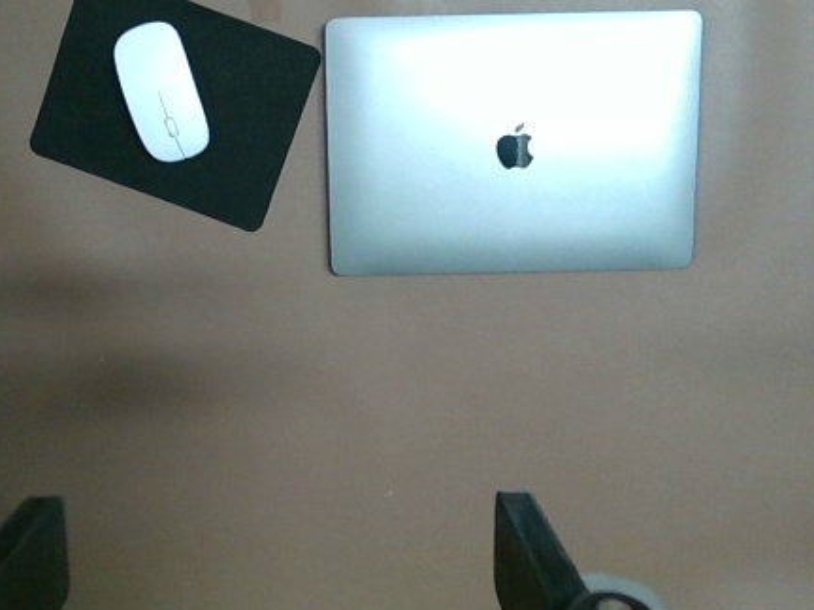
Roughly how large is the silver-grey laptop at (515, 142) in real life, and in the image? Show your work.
Physical size ≈ 30.0 cm
Opposite edges: (328, 147), (695, 139)
Size in pixels = √((695 - 328)² + (147 - 139)²) = 367 px
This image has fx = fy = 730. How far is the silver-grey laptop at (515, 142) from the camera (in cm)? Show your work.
Distance from the camera = focal length × physical size / size in pixels = 730 × 30.0 / 367 = 59.7 cm
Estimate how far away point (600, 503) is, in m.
0.64
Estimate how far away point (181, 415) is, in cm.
64.0
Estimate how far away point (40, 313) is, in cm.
63.1
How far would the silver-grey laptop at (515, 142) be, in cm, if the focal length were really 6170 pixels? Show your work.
Distance from the camera = focal length × physical size / size in pixels = 6170 × 30.0 / 367 = 504.4 cm
